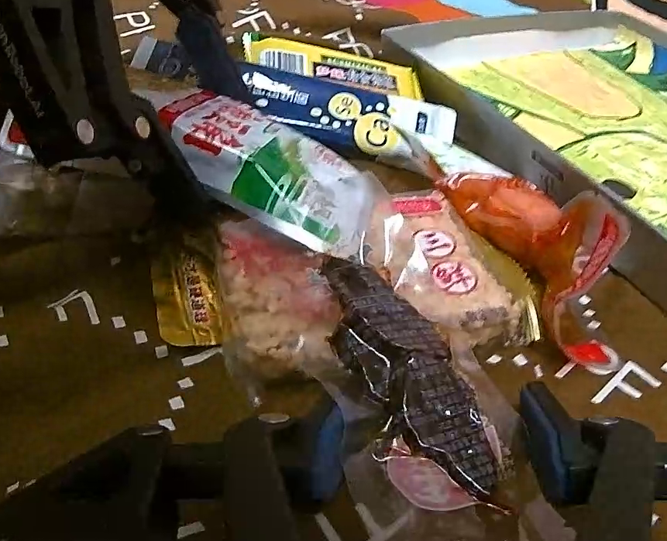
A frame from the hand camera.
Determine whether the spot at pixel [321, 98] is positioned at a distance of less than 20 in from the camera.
yep
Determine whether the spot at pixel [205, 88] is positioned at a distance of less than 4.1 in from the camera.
nope
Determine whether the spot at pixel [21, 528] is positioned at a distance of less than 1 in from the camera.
nope
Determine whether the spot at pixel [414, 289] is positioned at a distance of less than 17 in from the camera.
yep
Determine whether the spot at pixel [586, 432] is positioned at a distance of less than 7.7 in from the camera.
yep
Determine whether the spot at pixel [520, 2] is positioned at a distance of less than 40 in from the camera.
yep
